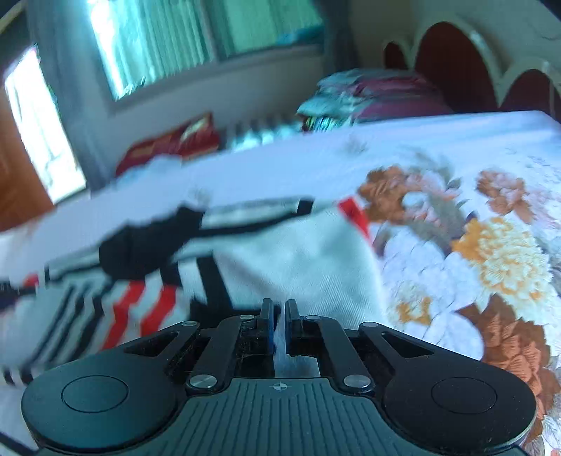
pixel 281,368 distance to camera:
13.3 cm
3D distance between pixel 63,260 and pixel 353,361:
41.3 cm
pixel 353,361 camera range:
6.4 cm
depth of pixel 333,82:
97.1 cm
